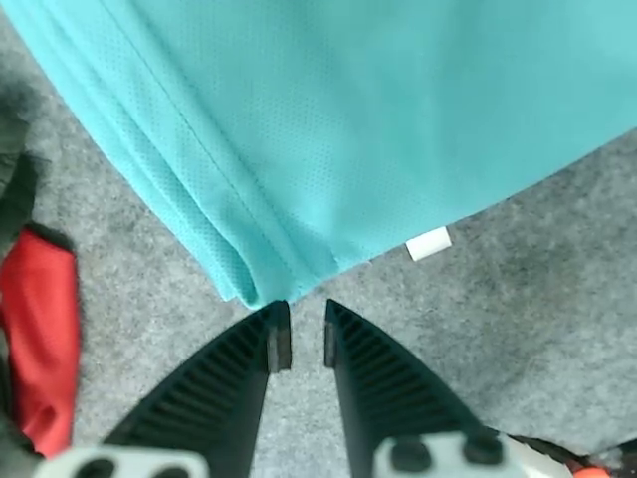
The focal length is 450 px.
1. Estimate how far from the lens point 570,78 is. [meters] Reply in plain English.
Looks like 0.127 metres.
2. Depth reading at point 57,444? [meters] Reply in plain English.
That's 0.155 metres.
3. Could you work out the distance between point 228,297 and point 272,191? [meters] Reply in plain English.
~0.039 metres
4. What depth would a depth sensor at the camera report for point 228,297? [meters] Reply in plain English.
Roughly 0.150 metres from the viewpoint.
